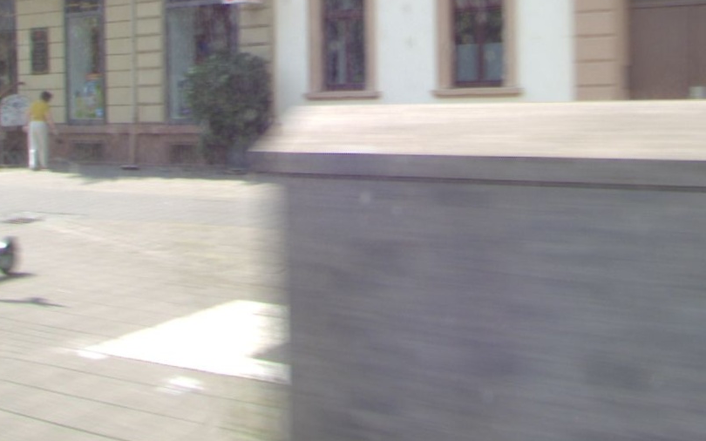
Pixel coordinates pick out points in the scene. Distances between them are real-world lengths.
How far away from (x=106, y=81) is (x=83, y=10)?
1.72 meters

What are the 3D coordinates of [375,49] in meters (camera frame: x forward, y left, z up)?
(14.83, -0.38, 2.88)

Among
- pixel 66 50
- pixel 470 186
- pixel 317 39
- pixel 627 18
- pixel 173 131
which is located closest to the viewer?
pixel 470 186

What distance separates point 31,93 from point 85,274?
13.4 metres

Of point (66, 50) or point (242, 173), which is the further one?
point (66, 50)

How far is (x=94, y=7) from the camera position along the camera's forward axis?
18.2 m

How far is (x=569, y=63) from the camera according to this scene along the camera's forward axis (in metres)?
13.2

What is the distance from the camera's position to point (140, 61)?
1740cm

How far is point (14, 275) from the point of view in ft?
24.0

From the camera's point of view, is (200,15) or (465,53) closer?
(465,53)

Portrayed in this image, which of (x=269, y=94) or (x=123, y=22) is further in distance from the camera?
(x=123, y=22)

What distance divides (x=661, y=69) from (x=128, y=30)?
10704 millimetres

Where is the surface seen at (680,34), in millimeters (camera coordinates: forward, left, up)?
(12549, -4849, 2654)

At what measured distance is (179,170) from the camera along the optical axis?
1678 centimetres

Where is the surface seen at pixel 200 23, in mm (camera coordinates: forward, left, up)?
(18034, 3298, 4057)

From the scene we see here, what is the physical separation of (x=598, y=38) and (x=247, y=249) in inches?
273

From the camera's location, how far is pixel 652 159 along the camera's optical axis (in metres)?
2.03

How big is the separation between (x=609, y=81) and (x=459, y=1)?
2904mm

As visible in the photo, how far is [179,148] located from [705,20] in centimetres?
1020

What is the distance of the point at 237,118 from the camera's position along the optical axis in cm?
1509

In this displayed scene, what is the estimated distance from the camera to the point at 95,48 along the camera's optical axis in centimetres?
1942

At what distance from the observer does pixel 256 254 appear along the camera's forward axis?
8325mm

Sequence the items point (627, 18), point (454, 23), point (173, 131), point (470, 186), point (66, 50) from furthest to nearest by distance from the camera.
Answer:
point (66, 50)
point (173, 131)
point (454, 23)
point (627, 18)
point (470, 186)
